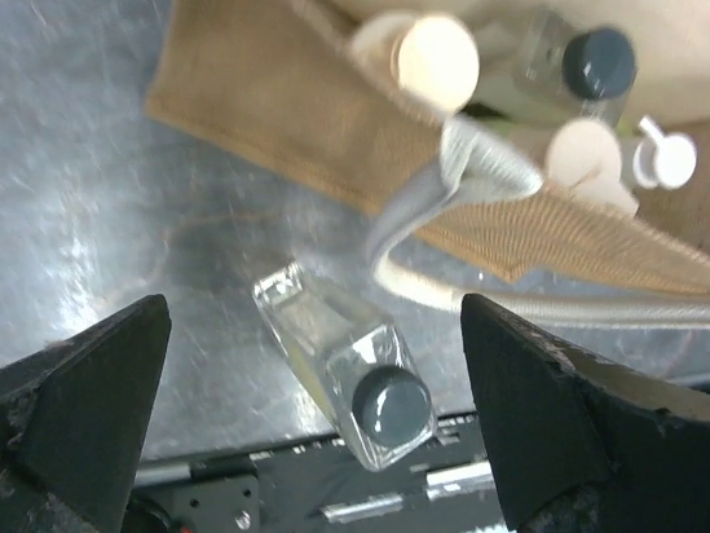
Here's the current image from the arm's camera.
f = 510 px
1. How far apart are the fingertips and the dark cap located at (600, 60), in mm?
196 mm.
